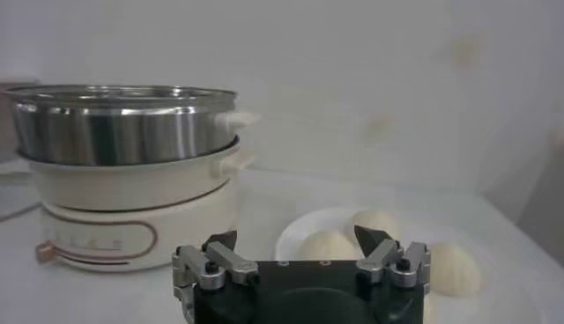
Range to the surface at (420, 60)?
64.5 centimeters.

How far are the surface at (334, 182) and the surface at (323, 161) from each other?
6.2 centimeters.

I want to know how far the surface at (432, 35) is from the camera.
62.9 centimeters.

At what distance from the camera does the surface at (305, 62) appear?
69.9 centimeters.

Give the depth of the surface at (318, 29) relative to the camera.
67.5 centimeters.

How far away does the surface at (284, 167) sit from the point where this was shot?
77.3 centimeters.

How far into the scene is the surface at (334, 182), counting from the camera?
72.7 centimeters.

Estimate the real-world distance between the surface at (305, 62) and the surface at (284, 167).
27.0 centimeters.

